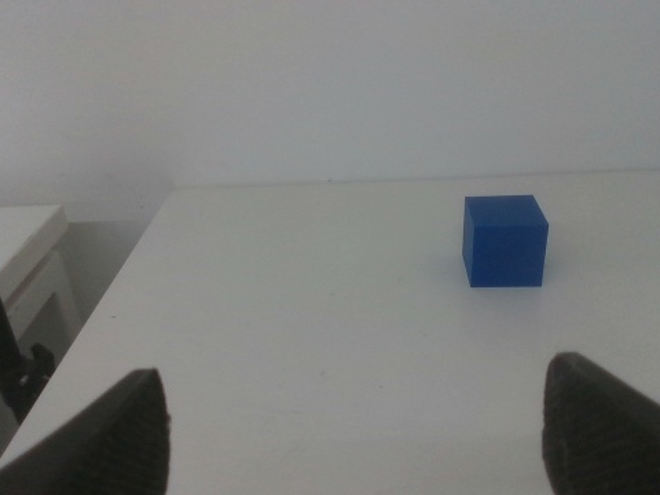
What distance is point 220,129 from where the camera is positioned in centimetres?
62.7

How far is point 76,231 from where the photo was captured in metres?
0.692

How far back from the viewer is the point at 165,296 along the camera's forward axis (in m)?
0.481

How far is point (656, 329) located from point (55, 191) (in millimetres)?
581

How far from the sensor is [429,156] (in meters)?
0.630

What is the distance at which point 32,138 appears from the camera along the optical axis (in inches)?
25.30

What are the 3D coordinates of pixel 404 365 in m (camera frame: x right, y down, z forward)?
(0.047, 0.073, 0.388)

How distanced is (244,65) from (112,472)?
543 millimetres

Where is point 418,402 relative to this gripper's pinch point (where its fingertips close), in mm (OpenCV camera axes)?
(45, 58, 238)

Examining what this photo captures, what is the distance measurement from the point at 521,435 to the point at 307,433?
0.115 metres

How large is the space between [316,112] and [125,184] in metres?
0.219

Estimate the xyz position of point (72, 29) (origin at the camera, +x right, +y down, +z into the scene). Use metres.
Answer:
(-0.240, -0.203, 0.587)

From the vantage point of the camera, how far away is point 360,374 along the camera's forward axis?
383mm

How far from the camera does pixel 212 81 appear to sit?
60.5cm

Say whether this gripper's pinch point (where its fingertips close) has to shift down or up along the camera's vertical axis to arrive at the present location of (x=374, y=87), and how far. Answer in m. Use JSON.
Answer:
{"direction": "up", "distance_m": 0.185}

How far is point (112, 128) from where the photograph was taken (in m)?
0.633

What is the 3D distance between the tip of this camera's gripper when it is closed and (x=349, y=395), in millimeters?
254

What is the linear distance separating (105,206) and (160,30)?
20.1cm

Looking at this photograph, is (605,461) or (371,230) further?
(371,230)

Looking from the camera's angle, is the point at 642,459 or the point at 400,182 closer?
the point at 642,459

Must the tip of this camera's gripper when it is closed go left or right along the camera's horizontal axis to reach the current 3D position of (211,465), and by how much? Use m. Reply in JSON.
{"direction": "left", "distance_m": 0.068}

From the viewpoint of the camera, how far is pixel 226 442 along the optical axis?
34.1cm

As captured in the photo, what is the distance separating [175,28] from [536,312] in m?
0.409

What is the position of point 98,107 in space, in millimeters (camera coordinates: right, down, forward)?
(-229, -138, 623)
